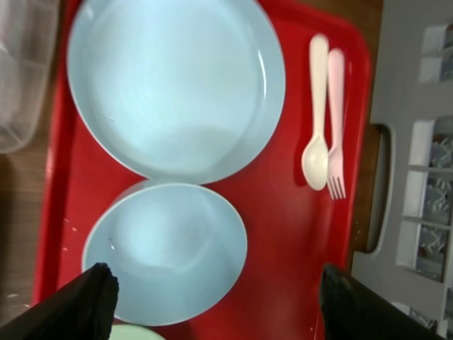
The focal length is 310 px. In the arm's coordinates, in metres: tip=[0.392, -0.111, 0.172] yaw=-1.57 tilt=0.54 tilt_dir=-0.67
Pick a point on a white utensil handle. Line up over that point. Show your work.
White utensil handle: at (319, 42)
Spot straight below the gripper: (144, 201)
Error right in the picture ≈ 0.174 m
Error up in the picture ≈ 0.157 m
Picture right, in the arm's axes = (cos(yaw), sin(yaw)) = (cos(-1.57), sin(-1.57)) = (0.001, -1.000)
Picture up, in the arm's axes = (-sin(yaw), cos(yaw)) = (1.000, 0.001)
Move = error right × picture right + error up × picture up = 0.174 × (0.001, -1.000) + 0.157 × (1.000, 0.001) = (0.157, -0.174) m
New position = tip + move = (0.392, -0.111) + (0.157, -0.174) = (0.549, -0.285) m
Length of the move = √(0.157² + (-0.174)²) = 0.234 m
Lined up before the move (within 0.02 m)? 0.234 ≥ 0.02, so no
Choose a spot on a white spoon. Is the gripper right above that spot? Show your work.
White spoon: at (315, 156)
Spot straight below the gripper: (144, 201)
Error right in the picture ≈ 0.174 m
Error up in the picture ≈ 0.041 m
Picture right, in the arm's axes = (cos(yaw), sin(yaw)) = (cos(-1.57), sin(-1.57)) = (0.001, -1.000)
Picture up, in the arm's axes = (-sin(yaw), cos(yaw)) = (1.000, 0.001)
Move = error right × picture right + error up × picture up = 0.174 × (0.001, -1.000) + 0.041 × (1.000, 0.001) = (0.041, -0.174) m
New position = tip + move = (0.392, -0.111) + (0.041, -0.174) = (0.433, -0.285) m
Length of the move = √(0.041² + (-0.174)²) = 0.179 m
Lined up (within 0.02 m)? 0.179 ≥ 0.02, so no
